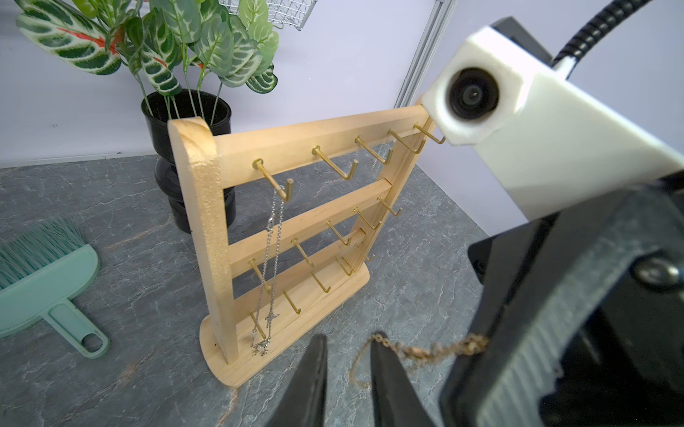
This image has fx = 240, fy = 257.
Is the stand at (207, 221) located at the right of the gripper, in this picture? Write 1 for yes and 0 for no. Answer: 0
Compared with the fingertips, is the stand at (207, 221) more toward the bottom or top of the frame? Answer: top
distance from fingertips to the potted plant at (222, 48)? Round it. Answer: 31 centimeters
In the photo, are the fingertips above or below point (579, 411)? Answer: above
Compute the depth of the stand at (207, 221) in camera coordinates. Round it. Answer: 13 centimeters
